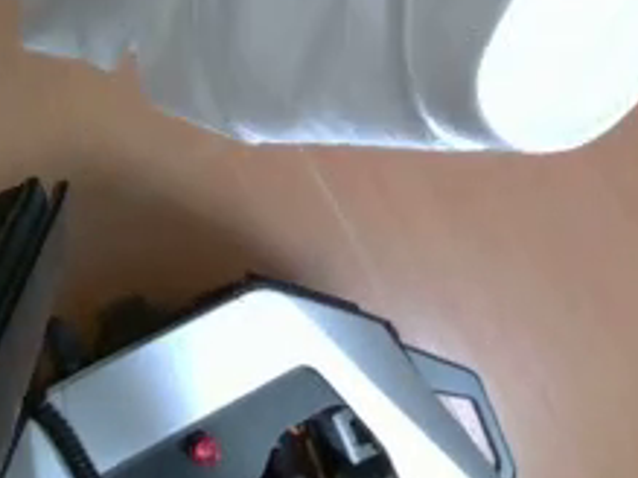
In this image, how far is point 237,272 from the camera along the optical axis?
120.9cm

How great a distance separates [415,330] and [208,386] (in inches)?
18.13

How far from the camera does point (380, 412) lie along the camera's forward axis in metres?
0.96

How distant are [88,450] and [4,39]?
516mm

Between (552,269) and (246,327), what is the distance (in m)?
0.60

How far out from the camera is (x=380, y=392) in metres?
0.96

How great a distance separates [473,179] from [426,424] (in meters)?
0.44

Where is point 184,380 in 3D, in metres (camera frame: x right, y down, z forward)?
(-0.125, 0.133, 0.897)

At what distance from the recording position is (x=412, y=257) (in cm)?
129.2

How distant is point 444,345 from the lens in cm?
130.9

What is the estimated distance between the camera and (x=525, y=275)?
134.6 cm

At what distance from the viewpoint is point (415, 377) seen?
992 millimetres

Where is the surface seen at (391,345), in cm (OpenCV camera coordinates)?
(7.5, 11.0, 98.3)

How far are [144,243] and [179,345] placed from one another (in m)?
0.30

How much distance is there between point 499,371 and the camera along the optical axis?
52.53 inches

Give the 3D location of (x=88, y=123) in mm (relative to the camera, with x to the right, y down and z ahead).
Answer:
(-276, -138, 1154)

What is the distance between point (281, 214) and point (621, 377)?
0.58 meters

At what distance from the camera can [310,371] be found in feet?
3.08
